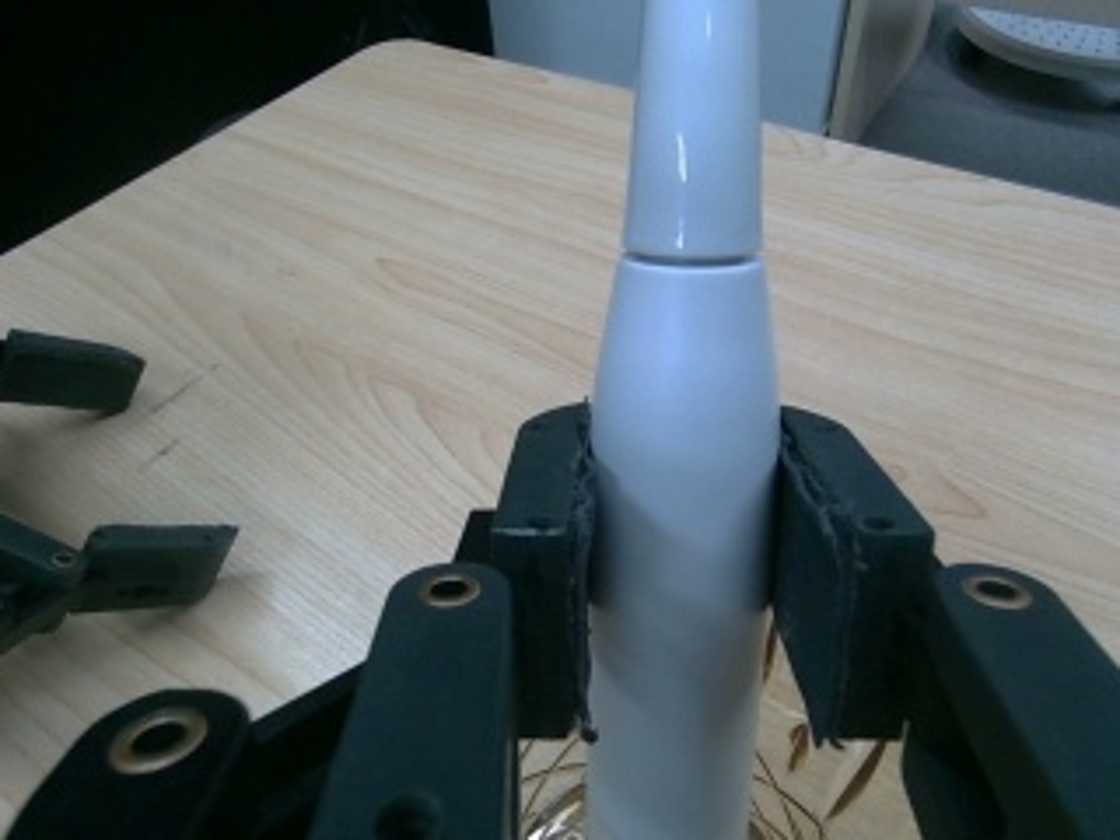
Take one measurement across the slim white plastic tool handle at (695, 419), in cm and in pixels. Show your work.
Real span ≈ 2.2 cm
Opposite edges: (592, 418), (778, 421)
Span in pixels = √((778 − 592)² + (421 − 418)²) = 186 px
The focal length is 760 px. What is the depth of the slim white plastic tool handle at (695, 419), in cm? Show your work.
Distance from the camera = focal length × real span ÷ span in pixels = 760 × 2.2 ÷ 186 = 9.0 cm
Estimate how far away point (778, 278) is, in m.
0.307
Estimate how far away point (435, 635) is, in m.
0.064
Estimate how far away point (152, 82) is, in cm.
125.4
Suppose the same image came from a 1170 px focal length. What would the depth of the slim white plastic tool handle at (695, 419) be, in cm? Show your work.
Distance from the camera = focal length × real span ÷ span in pixels = 1170 × 2.2 ÷ 186 = 13.8 cm
